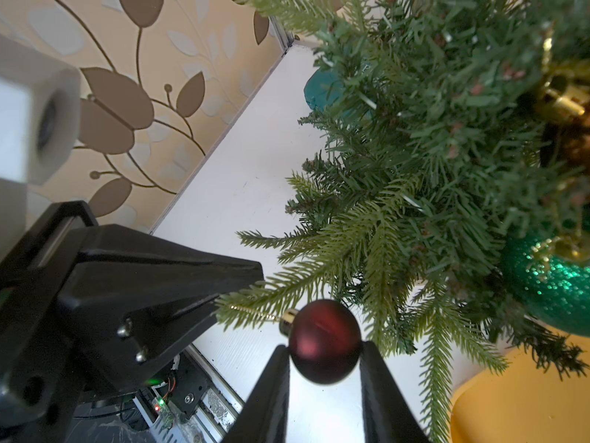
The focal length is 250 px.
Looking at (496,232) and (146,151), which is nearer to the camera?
(496,232)

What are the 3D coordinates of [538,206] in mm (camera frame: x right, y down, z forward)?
(67, -4, 62)

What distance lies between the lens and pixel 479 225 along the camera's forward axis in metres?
0.106

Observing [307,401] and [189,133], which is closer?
[307,401]

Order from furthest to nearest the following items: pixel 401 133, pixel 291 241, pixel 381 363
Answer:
pixel 291 241 > pixel 401 133 > pixel 381 363

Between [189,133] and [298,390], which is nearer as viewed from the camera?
[298,390]

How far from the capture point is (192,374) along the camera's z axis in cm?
45.7

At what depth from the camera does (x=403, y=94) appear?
116 millimetres

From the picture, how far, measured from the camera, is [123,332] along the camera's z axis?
12.5 centimetres

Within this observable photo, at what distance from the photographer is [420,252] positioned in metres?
0.123

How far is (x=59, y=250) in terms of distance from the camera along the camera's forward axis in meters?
0.123

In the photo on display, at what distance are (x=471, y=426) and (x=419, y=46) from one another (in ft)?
1.343

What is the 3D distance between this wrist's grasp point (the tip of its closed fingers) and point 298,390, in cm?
35.5

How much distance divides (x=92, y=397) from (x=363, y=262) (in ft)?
0.539

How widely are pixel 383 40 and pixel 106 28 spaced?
0.568m

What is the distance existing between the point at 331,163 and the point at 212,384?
431 millimetres

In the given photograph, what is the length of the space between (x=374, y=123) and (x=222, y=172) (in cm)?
54.5

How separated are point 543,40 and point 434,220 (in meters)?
0.080

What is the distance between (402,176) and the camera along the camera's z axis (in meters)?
0.153

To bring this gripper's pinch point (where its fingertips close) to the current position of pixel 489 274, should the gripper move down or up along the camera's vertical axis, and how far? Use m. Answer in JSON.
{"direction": "up", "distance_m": 0.027}

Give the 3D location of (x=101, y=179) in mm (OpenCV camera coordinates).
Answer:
(-406, -84, 568)

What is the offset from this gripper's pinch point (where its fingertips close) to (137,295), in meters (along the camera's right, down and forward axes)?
(-0.079, -0.019, 0.022)

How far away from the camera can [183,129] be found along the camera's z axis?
25.50 inches

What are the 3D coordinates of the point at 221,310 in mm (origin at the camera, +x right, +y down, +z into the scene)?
(-32, 37, 115)

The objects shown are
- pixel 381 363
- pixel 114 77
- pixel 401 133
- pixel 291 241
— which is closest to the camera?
pixel 381 363

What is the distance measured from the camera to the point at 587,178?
0.074 metres

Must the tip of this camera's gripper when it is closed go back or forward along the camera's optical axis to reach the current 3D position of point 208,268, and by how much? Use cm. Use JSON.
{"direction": "forward", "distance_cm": 4.5}
